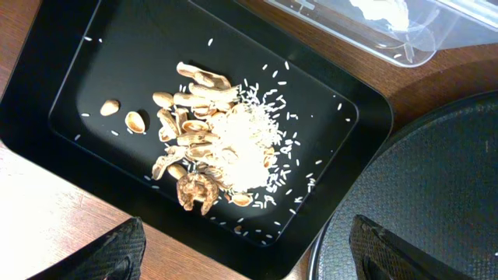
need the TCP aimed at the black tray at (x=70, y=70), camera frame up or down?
up
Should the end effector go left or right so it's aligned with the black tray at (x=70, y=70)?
left
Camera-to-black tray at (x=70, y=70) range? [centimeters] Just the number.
22.8
